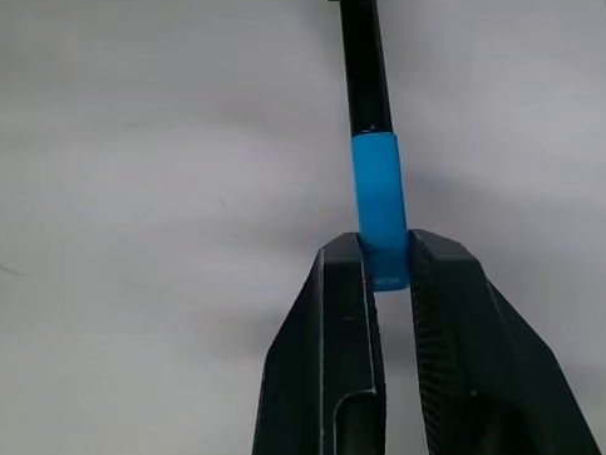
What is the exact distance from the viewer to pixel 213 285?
0.574 feet

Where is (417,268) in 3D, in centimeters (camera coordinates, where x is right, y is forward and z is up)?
(2.0, 8.7, -0.7)

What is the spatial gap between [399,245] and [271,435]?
4.8cm

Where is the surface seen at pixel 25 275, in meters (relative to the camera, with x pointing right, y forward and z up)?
(-0.090, 0.162, -0.016)

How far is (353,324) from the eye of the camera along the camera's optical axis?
0.223 ft

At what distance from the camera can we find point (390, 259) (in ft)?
0.309

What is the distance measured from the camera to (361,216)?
9.7 centimetres

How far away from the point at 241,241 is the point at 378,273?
0.317 feet

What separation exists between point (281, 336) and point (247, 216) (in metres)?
0.121

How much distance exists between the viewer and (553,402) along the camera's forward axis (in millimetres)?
60

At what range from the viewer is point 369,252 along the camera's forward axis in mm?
95

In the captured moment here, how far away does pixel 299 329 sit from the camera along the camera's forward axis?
71mm

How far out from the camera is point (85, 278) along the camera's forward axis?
0.545 feet

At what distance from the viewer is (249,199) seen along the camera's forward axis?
0.626 ft

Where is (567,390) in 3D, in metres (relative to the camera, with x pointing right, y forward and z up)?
(0.034, 0.062, -0.021)
